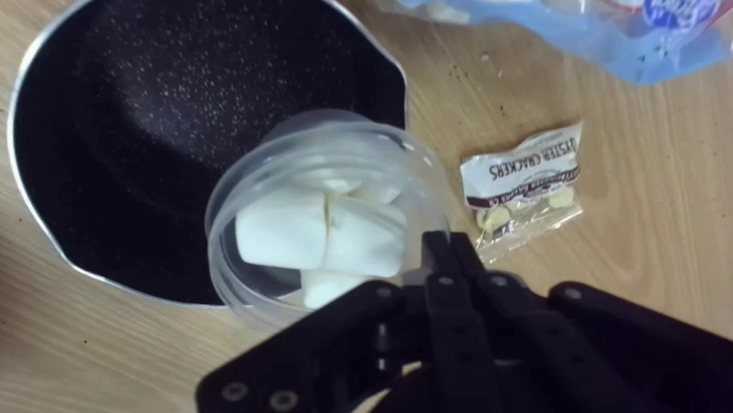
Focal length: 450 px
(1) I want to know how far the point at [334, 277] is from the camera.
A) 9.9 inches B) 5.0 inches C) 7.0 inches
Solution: C
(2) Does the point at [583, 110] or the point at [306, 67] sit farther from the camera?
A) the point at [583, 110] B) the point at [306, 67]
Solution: A
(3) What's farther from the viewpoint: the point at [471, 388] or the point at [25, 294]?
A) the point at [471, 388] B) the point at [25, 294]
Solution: B
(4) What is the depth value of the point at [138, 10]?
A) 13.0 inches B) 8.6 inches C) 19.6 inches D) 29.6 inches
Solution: B
